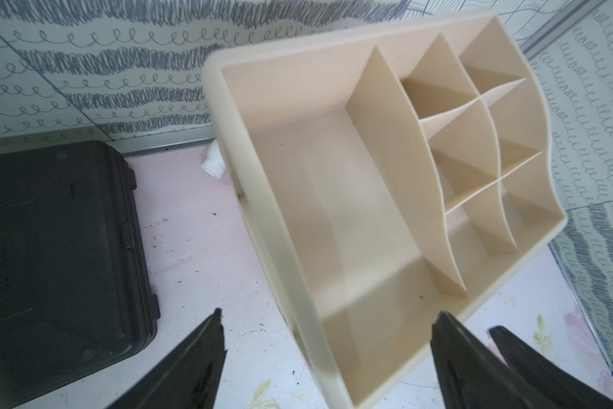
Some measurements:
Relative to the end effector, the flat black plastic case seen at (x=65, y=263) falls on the left.
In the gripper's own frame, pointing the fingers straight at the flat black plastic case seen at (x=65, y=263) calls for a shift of 26.4 cm left and 7.5 cm down.
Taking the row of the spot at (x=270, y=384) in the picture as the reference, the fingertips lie above it.
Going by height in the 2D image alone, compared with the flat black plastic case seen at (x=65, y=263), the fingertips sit lower.
